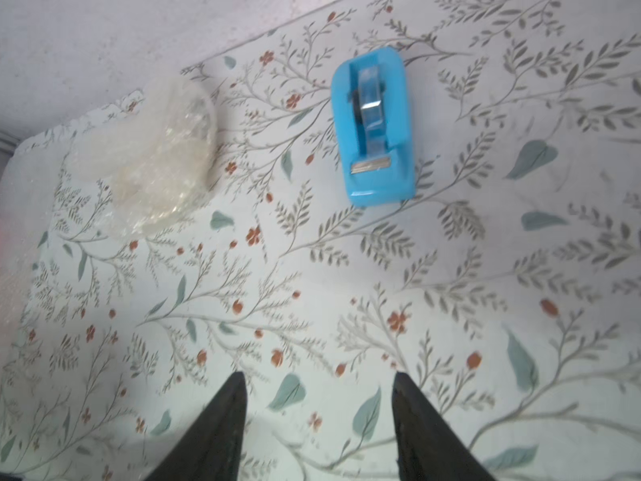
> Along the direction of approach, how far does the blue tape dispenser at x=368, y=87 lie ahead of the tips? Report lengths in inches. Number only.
5.6
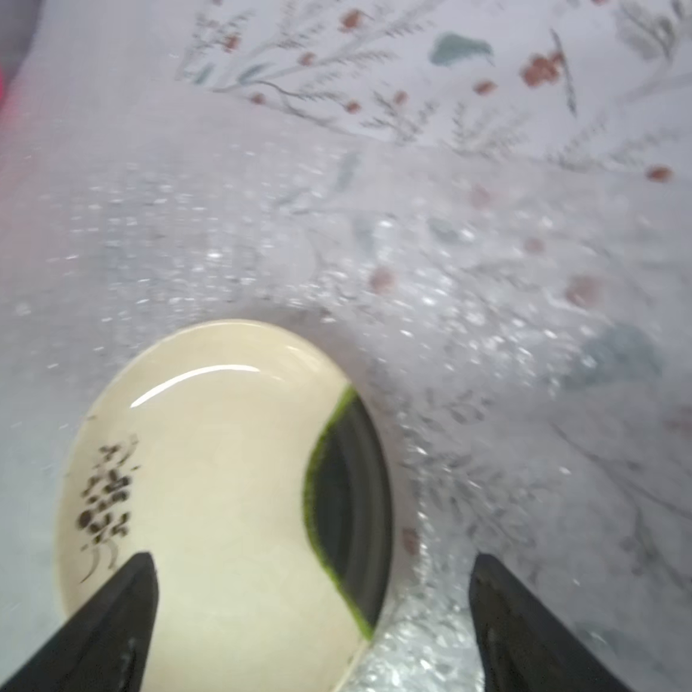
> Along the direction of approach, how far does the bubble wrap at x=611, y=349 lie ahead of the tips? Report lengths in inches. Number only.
2.4
